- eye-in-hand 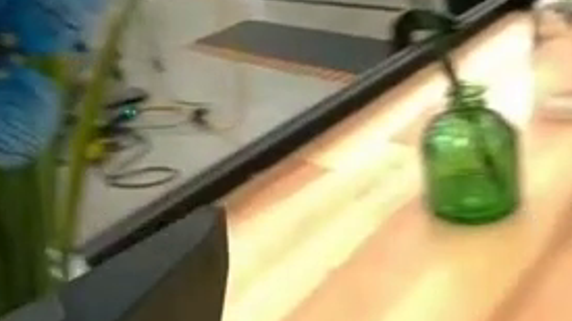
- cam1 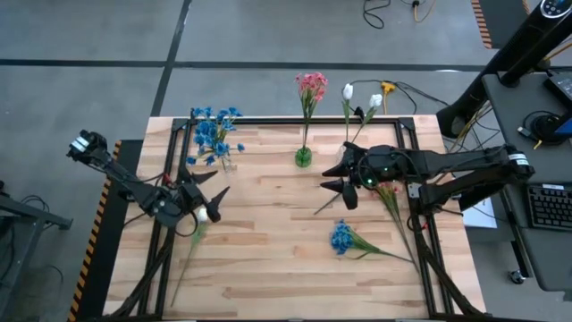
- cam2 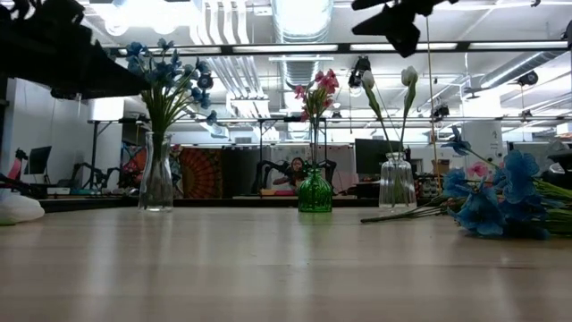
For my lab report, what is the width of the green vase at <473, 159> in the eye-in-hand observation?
Just about 0.059 m.
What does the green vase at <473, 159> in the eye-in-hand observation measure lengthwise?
My estimate is 0.086 m.
